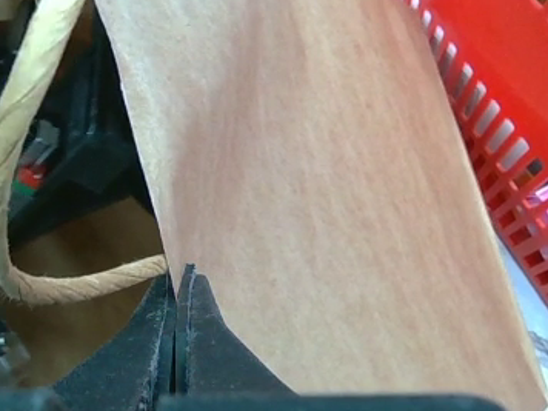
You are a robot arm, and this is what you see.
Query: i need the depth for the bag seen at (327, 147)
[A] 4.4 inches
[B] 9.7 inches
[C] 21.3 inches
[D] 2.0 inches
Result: [B] 9.7 inches
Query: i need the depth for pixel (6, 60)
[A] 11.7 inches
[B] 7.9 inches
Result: [B] 7.9 inches
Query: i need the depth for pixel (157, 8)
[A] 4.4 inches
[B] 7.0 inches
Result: [B] 7.0 inches
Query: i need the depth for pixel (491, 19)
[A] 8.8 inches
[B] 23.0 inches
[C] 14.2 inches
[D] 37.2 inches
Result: [C] 14.2 inches
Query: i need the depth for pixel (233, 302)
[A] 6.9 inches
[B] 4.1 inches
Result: [A] 6.9 inches
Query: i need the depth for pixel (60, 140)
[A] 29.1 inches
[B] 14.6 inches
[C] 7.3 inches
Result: [C] 7.3 inches
